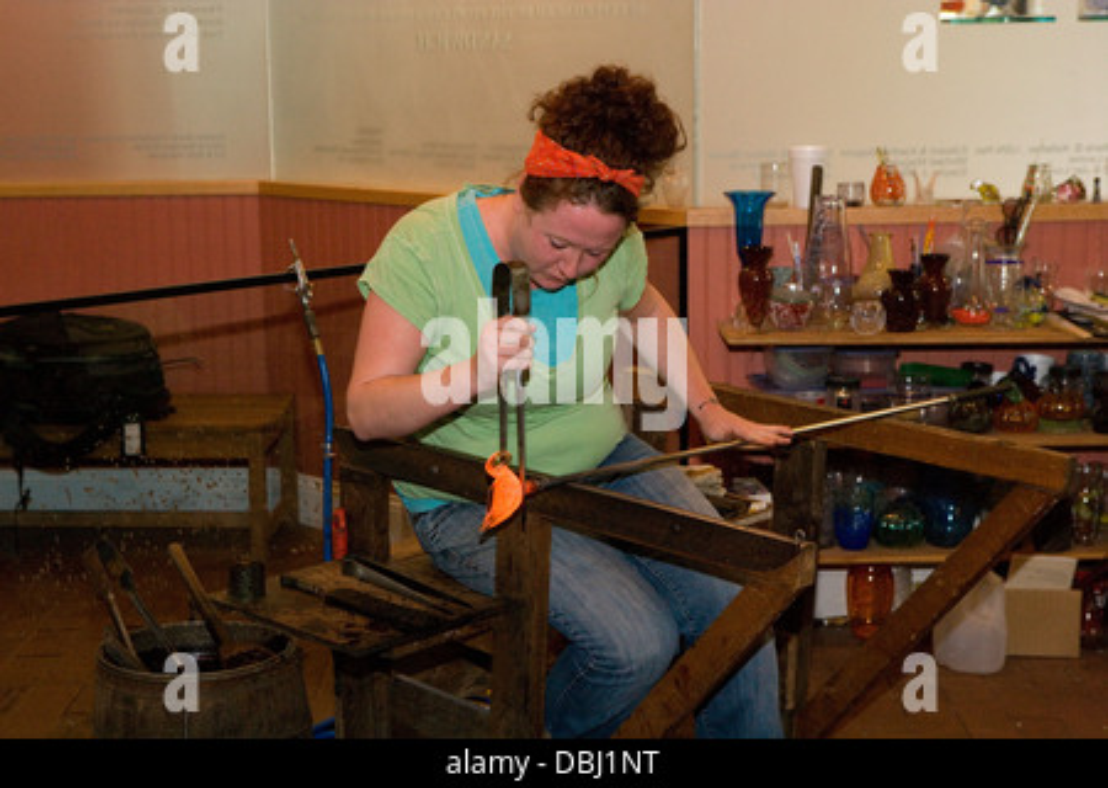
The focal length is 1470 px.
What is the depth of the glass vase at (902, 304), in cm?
387.3
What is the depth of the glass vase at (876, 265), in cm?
401.8
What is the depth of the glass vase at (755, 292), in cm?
393.9
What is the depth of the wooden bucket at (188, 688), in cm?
248.8
